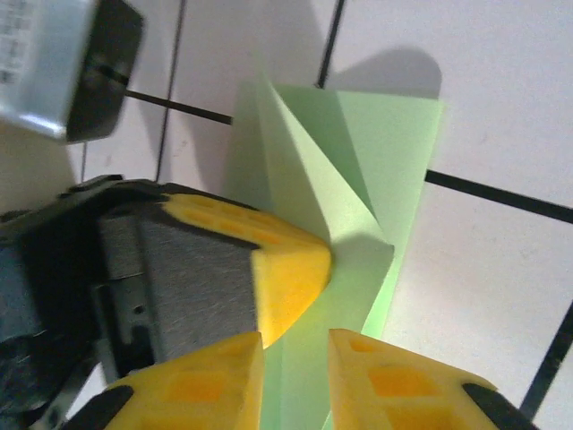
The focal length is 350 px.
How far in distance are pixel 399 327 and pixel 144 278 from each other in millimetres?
87

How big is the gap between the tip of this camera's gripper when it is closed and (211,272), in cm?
3.3

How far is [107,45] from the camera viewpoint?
0.101 meters

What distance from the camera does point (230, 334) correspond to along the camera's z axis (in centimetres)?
11.1

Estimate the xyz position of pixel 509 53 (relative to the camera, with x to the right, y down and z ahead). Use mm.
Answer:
(63, -47, 99)

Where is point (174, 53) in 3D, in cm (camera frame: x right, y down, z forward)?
(-6.2, -9.1, 19.3)

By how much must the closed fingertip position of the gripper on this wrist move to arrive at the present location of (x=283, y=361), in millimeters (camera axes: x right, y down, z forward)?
(-3, 28, 61)

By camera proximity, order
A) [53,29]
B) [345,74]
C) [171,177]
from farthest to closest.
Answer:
[171,177] → [345,74] → [53,29]

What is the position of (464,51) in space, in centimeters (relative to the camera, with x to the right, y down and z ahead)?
(5.4, -5.1, 10.6)

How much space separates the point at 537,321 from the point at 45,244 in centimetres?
13.4

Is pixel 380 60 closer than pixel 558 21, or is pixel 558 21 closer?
pixel 558 21

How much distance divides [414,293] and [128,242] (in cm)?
9.4

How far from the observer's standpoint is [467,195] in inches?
4.27

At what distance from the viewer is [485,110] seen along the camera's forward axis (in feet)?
0.341

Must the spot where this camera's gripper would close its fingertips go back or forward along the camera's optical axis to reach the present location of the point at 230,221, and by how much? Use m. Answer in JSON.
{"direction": "forward", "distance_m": 0.030}

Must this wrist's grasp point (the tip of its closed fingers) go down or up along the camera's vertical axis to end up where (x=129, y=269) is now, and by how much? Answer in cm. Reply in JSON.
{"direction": "up", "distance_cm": 1.9}

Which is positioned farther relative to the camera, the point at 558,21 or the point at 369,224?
the point at 369,224

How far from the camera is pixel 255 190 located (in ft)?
0.533

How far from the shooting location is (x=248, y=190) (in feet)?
0.543

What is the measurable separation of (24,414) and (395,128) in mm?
134

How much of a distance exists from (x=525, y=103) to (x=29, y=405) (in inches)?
5.94

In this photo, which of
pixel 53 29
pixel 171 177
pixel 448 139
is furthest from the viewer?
pixel 171 177

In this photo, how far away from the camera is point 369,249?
0.425ft

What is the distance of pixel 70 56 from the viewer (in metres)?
0.090

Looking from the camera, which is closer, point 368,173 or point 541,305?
point 541,305

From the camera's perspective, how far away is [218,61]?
0.564ft

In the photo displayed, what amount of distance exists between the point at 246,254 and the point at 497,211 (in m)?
0.075
